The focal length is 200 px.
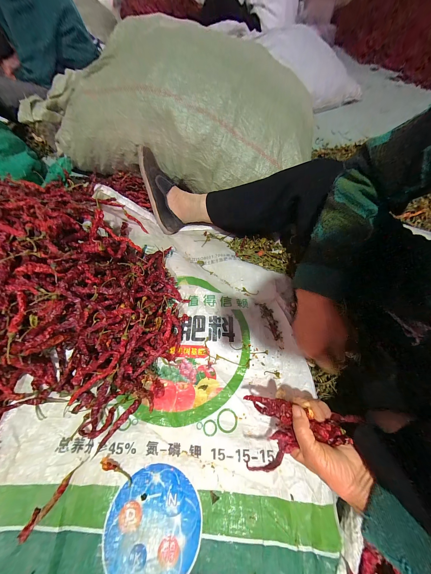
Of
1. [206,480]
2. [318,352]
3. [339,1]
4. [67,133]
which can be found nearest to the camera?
[318,352]

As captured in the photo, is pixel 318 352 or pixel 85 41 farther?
pixel 85 41

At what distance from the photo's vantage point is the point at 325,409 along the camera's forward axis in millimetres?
277

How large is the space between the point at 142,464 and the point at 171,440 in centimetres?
5.8

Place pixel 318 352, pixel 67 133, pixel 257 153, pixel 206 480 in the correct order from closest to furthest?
1. pixel 318 352
2. pixel 206 480
3. pixel 257 153
4. pixel 67 133

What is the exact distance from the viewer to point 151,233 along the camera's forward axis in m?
0.567

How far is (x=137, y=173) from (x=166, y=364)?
60.0 centimetres

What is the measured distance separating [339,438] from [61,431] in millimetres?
460

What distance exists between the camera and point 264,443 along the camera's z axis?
342mm

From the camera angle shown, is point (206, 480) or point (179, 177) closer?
point (206, 480)

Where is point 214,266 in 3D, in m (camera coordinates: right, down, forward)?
(-0.002, -0.055, 0.529)

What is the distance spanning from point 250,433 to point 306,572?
0.535ft

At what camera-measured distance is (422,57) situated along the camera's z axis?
122.1 cm

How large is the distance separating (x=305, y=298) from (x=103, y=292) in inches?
14.08

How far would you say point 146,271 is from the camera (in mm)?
436

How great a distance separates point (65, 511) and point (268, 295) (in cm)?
51.6

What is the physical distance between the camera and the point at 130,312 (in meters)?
0.364

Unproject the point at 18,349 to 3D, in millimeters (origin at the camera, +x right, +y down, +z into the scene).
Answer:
(-330, 104, 327)

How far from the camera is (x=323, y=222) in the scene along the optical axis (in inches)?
11.71

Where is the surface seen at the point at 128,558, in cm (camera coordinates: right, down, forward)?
(-12.7, 39.6, 28.4)

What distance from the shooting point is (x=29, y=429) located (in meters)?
0.344

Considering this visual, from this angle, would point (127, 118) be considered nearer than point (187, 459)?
No

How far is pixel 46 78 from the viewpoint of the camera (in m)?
0.812
